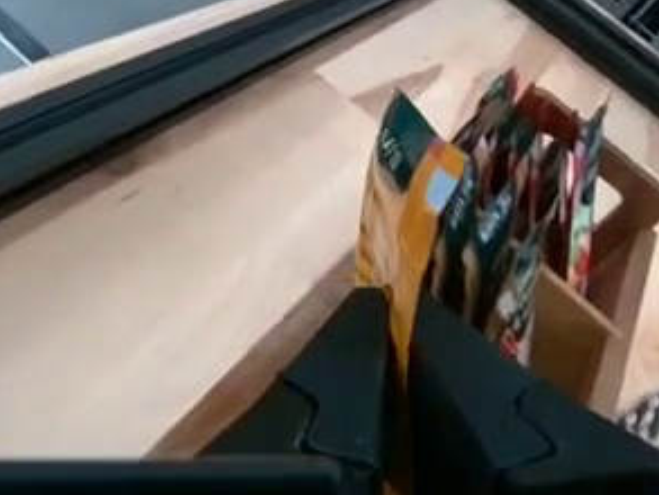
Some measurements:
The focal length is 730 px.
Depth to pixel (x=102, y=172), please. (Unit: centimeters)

22.9 cm

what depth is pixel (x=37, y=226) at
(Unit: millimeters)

201 mm

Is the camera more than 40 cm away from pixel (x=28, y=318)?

Nope

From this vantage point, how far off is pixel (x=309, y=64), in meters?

0.340 m

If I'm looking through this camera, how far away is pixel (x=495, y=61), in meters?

0.462 m

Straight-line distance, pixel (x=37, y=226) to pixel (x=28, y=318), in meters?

0.031 m

